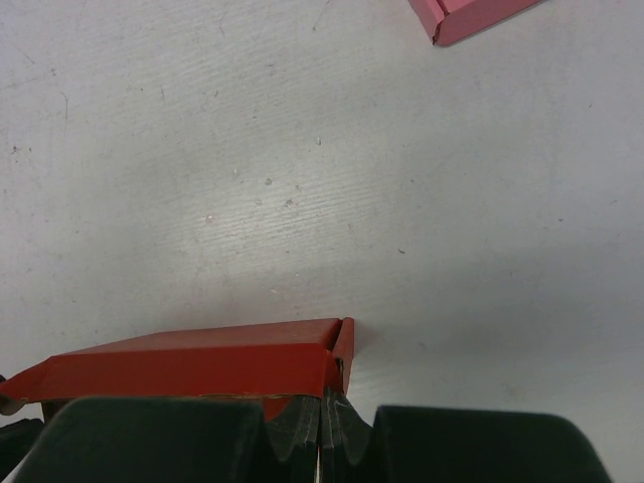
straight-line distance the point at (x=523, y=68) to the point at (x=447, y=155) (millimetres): 61
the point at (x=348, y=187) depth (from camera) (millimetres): 223
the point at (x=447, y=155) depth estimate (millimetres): 216
